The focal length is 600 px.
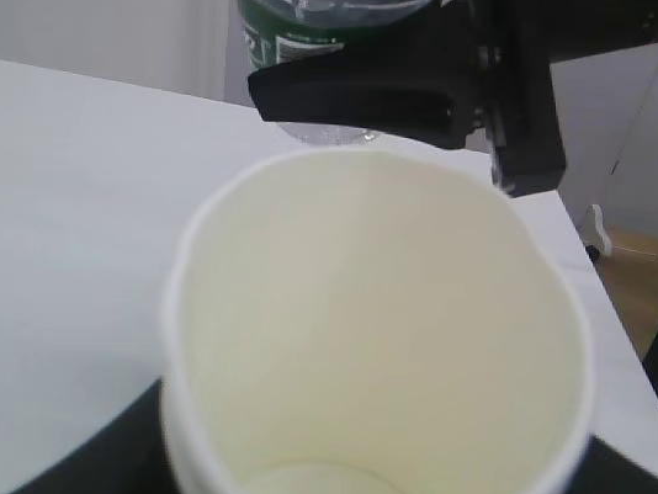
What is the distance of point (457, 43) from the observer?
0.550 ft

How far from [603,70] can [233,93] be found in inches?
34.39

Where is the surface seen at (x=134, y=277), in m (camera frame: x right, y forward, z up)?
(-0.092, 0.287, -0.015)

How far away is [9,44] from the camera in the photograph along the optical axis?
712 mm

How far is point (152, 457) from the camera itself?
83 millimetres

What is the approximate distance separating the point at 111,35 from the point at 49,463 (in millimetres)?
866

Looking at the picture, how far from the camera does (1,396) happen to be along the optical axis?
219 millimetres

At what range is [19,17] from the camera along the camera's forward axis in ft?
2.36

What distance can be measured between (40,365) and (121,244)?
88 millimetres

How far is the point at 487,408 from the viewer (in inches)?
4.01

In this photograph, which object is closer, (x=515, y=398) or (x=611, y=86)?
(x=515, y=398)

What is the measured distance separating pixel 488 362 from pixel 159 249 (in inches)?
8.93

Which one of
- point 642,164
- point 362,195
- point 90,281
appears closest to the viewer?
point 362,195

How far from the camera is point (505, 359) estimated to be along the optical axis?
0.363 feet

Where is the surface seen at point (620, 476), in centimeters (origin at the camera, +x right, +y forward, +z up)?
(3.7, 7.8, -2.9)

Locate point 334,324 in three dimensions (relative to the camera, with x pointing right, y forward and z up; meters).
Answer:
(0.001, 0.138, -0.018)

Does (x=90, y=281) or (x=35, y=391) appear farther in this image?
(x=90, y=281)

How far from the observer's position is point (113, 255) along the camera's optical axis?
0.982 ft

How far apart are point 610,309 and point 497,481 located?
0.831 feet

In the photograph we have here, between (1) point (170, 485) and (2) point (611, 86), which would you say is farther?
(2) point (611, 86)

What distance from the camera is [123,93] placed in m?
0.48

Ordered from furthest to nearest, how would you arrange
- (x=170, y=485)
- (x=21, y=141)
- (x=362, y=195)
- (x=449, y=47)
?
(x=21, y=141), (x=449, y=47), (x=362, y=195), (x=170, y=485)

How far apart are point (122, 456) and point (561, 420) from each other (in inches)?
2.39
